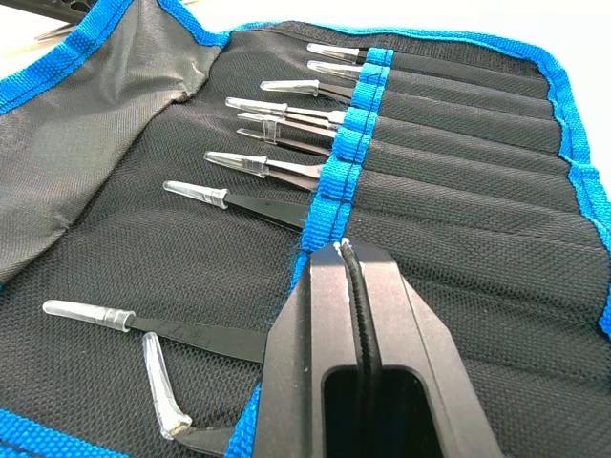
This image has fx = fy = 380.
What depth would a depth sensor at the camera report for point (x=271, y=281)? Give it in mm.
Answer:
119 millimeters.
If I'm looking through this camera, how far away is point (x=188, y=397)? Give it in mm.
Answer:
97 millimeters.
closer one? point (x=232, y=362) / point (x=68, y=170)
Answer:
Point (x=232, y=362).
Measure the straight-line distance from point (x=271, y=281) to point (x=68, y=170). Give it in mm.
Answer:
92 millimeters.
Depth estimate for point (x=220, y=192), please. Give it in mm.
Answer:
138 millimeters.
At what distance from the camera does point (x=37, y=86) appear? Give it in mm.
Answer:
146 millimeters.
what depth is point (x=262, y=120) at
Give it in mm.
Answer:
160 millimeters.
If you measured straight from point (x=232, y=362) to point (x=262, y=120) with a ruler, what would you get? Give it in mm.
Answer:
101 millimeters.
